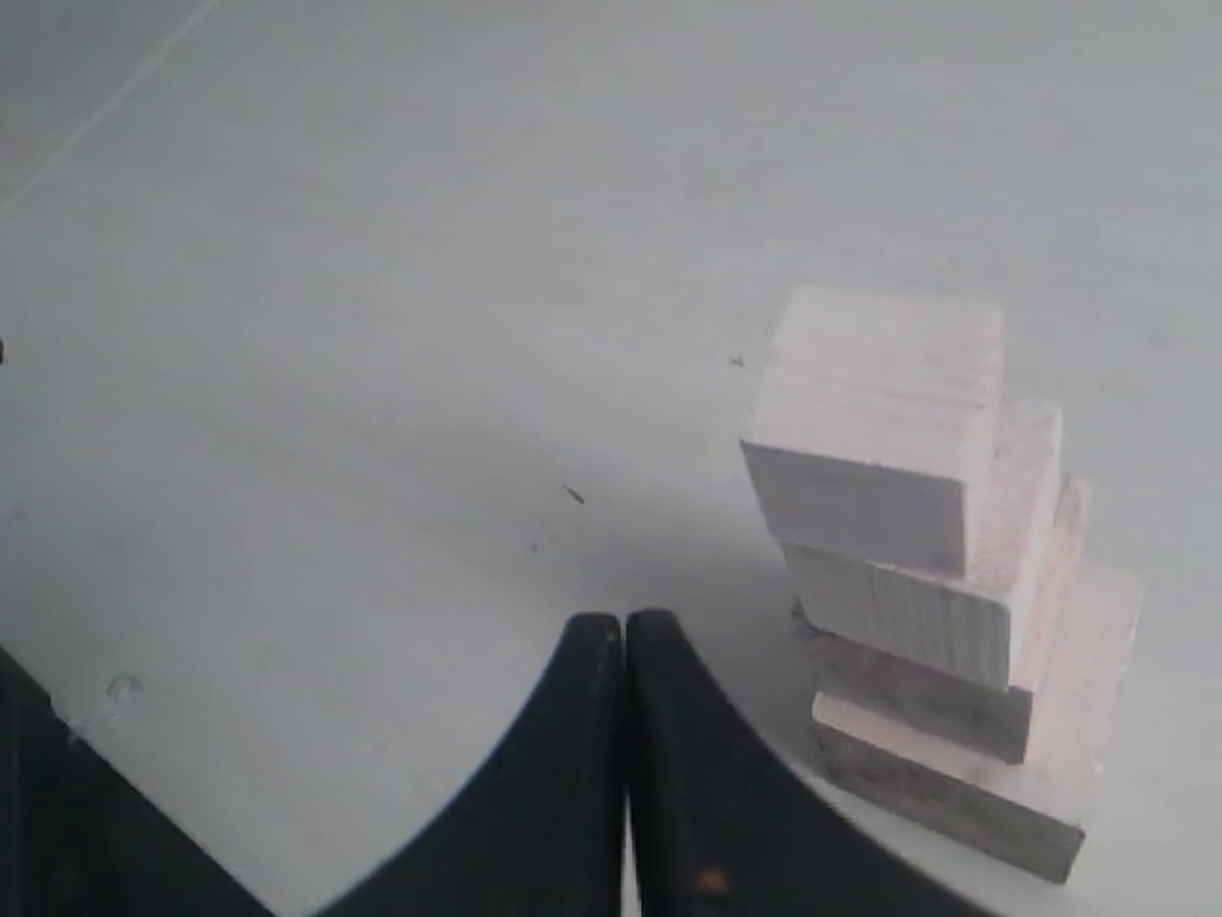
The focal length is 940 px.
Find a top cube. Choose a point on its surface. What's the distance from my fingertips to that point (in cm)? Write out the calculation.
Where the fingertips would meet: at (620, 686), depth ≈ 12.0 cm
Top cube: at (867, 447), depth ≈ 16.7 cm
Forward = object depth - fingertip depth = 16.7 - 12.0 = 4.7 cm
Right of the fingertips ≈ 4.5 cm
Down from the fingertips ≈ -2.9 cm
Straight-line distance = √(forward² + right² + down²) = √(4.7² + 4.5² + (-2.9)²) = 7.1 cm
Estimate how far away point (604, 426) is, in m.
0.48
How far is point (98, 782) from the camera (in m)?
0.46
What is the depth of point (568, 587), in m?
0.44
